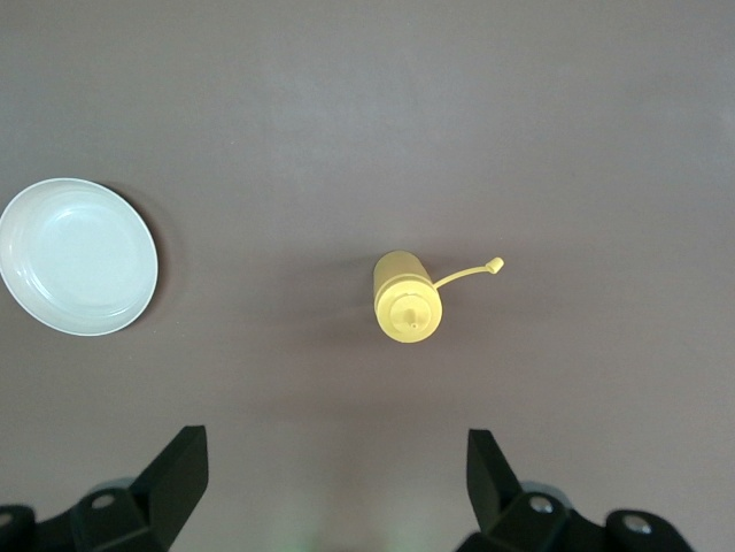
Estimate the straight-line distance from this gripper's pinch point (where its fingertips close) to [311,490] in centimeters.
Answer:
55.1

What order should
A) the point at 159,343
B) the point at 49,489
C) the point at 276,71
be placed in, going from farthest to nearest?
the point at 49,489 > the point at 159,343 > the point at 276,71

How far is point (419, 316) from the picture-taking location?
0.409 metres

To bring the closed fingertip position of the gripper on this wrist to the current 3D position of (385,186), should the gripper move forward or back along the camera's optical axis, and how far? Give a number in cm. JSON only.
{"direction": "forward", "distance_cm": 38.7}

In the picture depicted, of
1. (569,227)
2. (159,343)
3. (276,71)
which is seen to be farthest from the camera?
(159,343)

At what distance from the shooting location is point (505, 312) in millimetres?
587

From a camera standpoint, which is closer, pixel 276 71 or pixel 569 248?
pixel 276 71

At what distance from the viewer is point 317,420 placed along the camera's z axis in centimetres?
62.3

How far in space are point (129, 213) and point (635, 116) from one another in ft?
2.067

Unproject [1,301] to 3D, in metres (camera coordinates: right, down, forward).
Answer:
(-0.491, 0.032, 0.586)

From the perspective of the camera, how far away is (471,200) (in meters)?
0.555

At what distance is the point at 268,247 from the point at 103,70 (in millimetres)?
283

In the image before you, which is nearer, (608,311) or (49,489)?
(608,311)

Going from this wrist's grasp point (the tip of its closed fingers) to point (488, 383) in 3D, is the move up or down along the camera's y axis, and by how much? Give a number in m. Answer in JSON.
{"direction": "down", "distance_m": 0.085}

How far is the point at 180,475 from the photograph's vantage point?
0.423 feet

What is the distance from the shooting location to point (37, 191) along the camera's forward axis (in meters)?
0.540

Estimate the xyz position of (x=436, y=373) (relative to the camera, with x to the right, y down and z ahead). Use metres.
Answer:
(0.091, 0.130, 0.606)

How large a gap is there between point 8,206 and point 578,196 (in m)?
0.704

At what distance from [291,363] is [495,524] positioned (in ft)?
1.715

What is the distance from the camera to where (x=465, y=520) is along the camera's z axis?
659 millimetres

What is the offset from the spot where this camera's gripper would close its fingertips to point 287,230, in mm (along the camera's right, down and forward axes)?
(-94, -119, 399)

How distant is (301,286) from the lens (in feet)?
1.901

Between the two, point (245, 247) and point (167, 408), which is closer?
point (245, 247)

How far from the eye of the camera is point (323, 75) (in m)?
0.523

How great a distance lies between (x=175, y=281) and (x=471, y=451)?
52.4cm

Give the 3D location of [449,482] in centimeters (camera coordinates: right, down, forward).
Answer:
(11.5, 29.8, 64.4)

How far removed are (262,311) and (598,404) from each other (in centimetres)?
48.1
